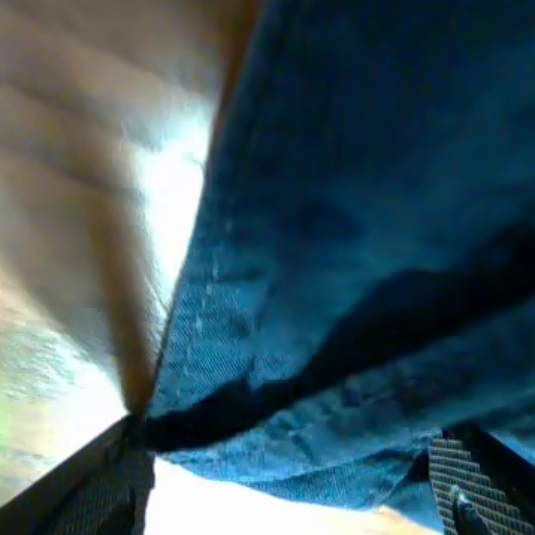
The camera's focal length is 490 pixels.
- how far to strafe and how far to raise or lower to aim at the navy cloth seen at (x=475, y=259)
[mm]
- 27 mm right, 43 mm up
